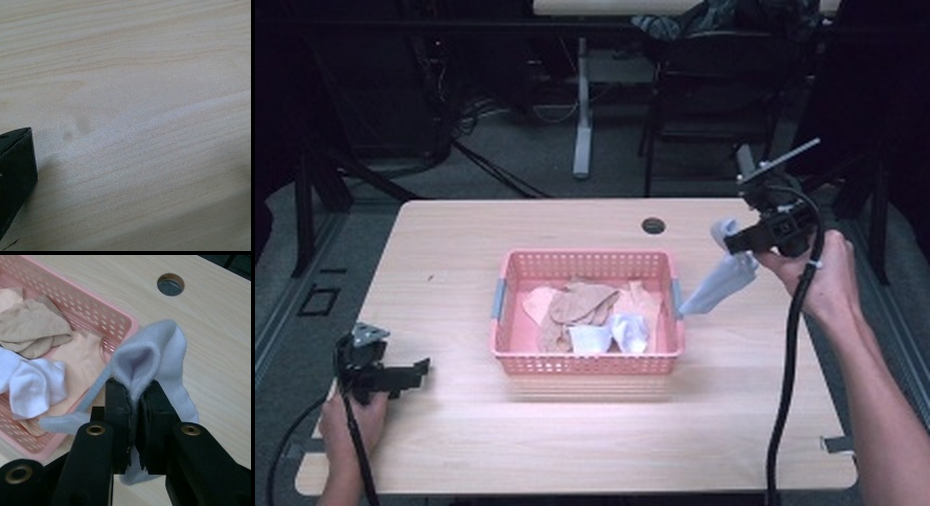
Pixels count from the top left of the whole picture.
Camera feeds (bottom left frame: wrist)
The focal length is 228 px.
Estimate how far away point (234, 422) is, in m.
0.34
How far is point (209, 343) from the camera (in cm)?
37.2
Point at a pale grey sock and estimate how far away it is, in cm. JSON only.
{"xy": [153, 354], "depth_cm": 9.4}
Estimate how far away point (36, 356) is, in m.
0.36
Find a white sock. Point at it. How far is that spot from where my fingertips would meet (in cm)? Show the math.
Where the fingertips would meet: at (128, 393), depth ~ 11.2 cm
White sock: at (21, 383), depth ~ 29.6 cm
Ahead = object depth - fingertip depth = 29.6 - 11.2 = 18.4 cm
Right of the fingertips ~ -12.5 cm
Down from the fingertips ~ -0.3 cm
Distance = sqrt(ahead**2 + right**2 + down**2) = sqrt(18.4**2 + (-12.5)**2 + (-0.3)**2) = 22.2 cm
